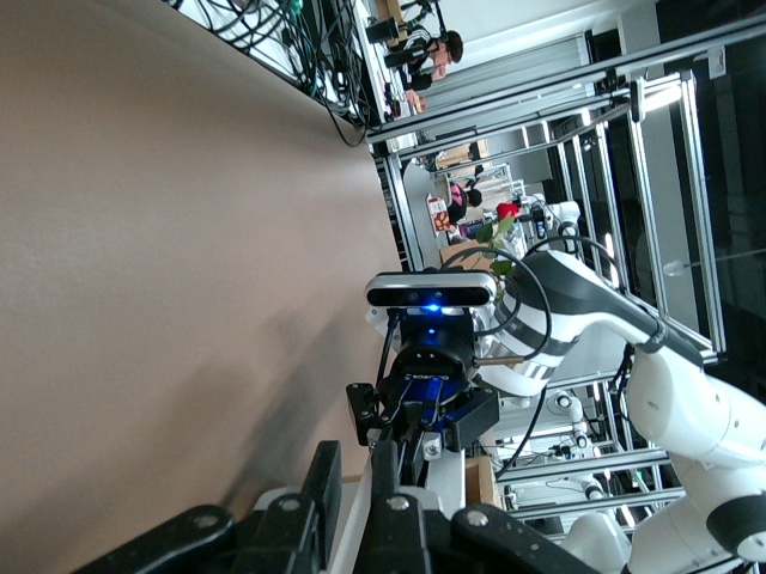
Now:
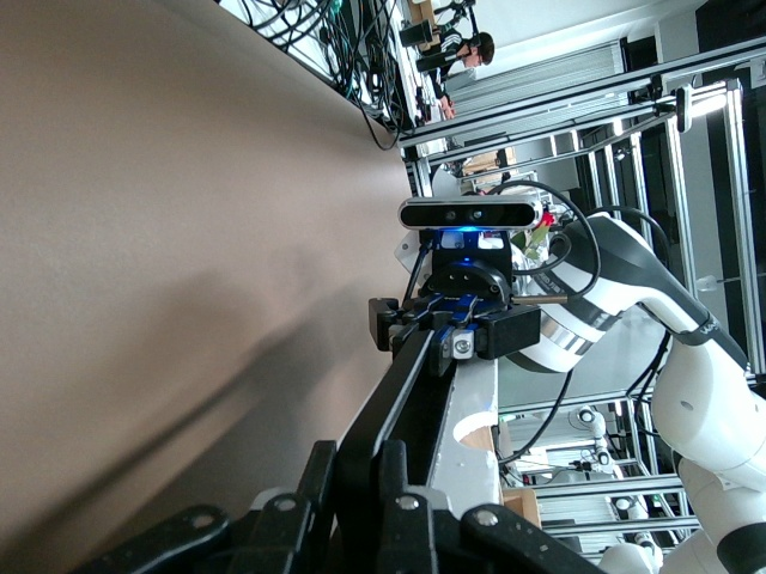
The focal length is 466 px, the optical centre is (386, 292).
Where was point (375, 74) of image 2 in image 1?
[340, 72]
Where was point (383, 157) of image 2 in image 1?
[351, 153]
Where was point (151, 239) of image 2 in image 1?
[121, 237]
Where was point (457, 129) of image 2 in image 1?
[428, 123]
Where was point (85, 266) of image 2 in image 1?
[59, 262]
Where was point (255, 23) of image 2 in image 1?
[215, 27]
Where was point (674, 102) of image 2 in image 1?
[628, 94]
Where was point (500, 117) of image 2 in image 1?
[471, 110]
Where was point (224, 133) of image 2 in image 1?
[188, 135]
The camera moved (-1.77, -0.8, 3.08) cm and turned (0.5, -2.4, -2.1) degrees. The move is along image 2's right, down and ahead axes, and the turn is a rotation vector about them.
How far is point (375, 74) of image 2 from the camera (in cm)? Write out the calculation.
Match in image 1: (340, 72)
Lens distortion: small
Without the rotation = (340, 72) rotated by (-0.5, 2.4, 2.1) degrees = (368, 76)
Disparity in x = 368 - 375 = -7 px, too small to triangulate
Estimated depth ≈ 108.1 cm
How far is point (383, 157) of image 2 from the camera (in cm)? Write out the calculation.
Match in image 1: (351, 153)
Lens distortion: small
Without the rotation = (351, 153) rotated by (-0.5, 2.4, 2.1) degrees = (376, 157)
Disparity in x = 376 - 383 = -7 px, too small to triangulate
Estimated depth ≈ 111.2 cm
